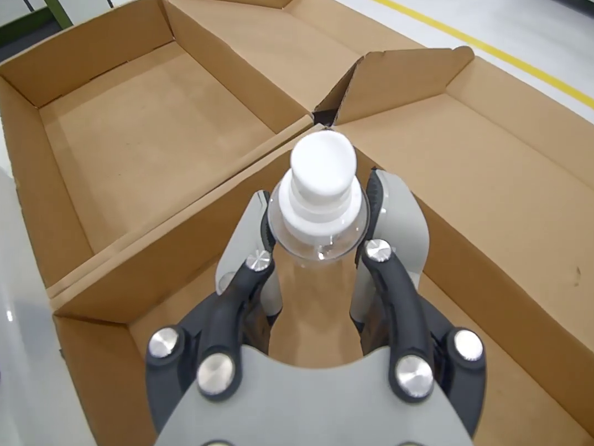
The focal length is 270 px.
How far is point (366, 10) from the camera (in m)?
1.681
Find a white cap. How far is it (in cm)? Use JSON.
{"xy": [320, 194], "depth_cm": 7.7}
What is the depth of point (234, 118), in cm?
30.7
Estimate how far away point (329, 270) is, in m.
0.221
